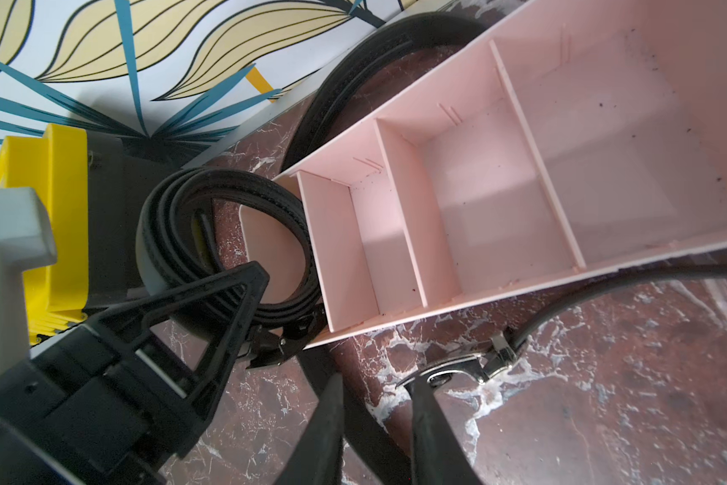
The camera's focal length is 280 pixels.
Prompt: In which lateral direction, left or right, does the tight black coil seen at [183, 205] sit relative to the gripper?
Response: left

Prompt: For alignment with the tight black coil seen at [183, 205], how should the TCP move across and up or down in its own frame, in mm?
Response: left 117 millimetres; up 22 millimetres

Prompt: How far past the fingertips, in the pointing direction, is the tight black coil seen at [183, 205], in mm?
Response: approximately 96 millimetres

